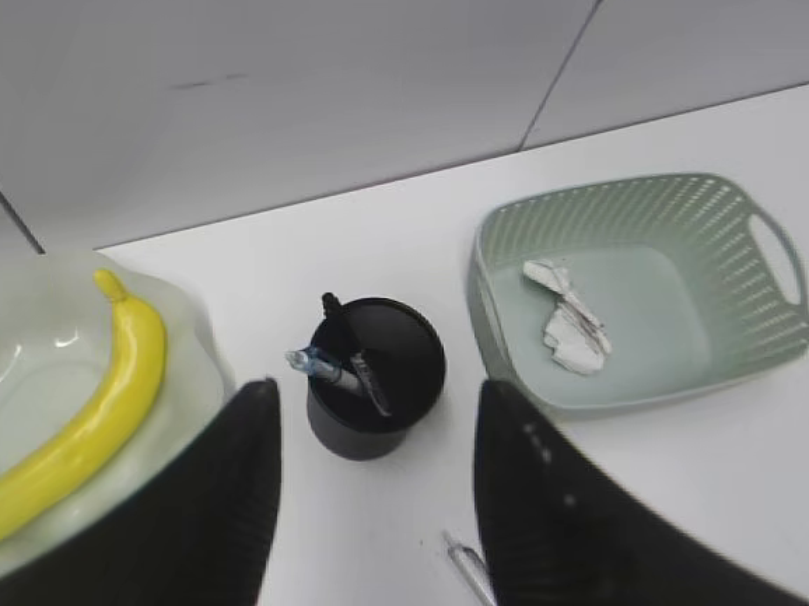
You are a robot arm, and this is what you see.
The left/right displacement of the pen holder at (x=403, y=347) relative to the tool tip is 2.2 centimetres right.
Depth-wise, along the approach, the pen holder lies in front of the fingers by 27.4 centimetres.
